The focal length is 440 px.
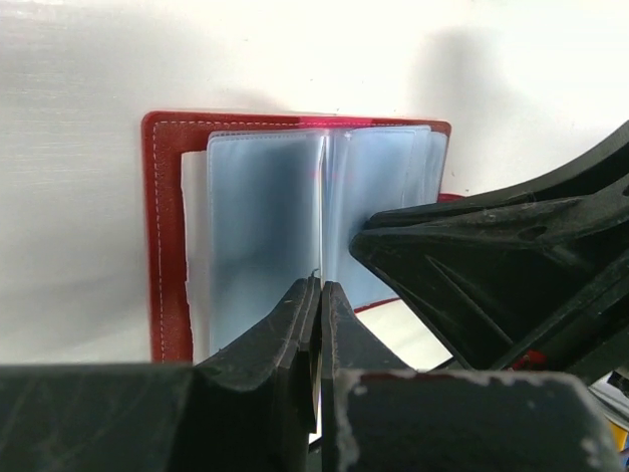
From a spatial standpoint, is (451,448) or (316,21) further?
(316,21)

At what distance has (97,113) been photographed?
0.131 metres

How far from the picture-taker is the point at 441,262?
176mm

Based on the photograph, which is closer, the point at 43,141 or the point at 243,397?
the point at 243,397

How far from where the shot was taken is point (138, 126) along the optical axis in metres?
0.139

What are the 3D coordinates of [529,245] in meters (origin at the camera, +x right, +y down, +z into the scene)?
(0.074, 0.003, 0.147)

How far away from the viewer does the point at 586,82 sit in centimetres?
33.0

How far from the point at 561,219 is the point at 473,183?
0.134m

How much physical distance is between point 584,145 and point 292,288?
35.7 cm

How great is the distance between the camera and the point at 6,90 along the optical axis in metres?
0.116

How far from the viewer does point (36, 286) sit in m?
0.136

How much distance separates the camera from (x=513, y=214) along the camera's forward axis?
161mm

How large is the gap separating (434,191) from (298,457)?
0.187 metres

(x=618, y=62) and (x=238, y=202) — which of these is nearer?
(x=238, y=202)

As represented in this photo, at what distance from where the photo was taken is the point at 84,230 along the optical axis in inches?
5.49

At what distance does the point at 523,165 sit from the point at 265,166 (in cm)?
22.3

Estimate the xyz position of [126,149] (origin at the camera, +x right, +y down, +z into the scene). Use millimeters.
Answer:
(-59, -27, 139)

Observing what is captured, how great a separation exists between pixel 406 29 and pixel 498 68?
85 millimetres

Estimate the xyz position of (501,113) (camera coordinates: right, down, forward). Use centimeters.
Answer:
(11.7, -7.7, 26.8)

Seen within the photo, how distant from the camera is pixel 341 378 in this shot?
0.110 ft

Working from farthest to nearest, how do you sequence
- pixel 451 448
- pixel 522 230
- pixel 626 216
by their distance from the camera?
pixel 522 230 > pixel 626 216 > pixel 451 448

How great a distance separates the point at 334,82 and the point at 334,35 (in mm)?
18

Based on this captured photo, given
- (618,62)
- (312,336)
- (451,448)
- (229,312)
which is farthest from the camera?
(618,62)
